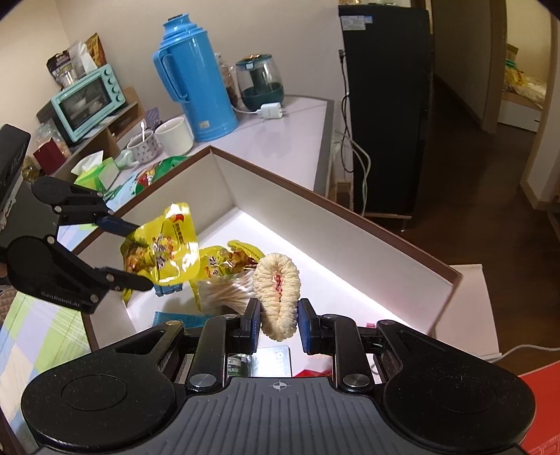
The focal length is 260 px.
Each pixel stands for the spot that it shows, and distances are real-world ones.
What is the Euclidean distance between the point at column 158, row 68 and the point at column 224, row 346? About 63cm.
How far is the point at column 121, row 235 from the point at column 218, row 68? It comes to 52cm.
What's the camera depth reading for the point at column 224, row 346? It's roughly 8cm from the lens.
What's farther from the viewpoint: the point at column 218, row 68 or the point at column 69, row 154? The point at column 69, row 154 is deeper.
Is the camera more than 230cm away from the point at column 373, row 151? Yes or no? no
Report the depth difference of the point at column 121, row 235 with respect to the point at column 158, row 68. That's about -21cm.
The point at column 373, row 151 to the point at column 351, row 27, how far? Roughly 49cm.
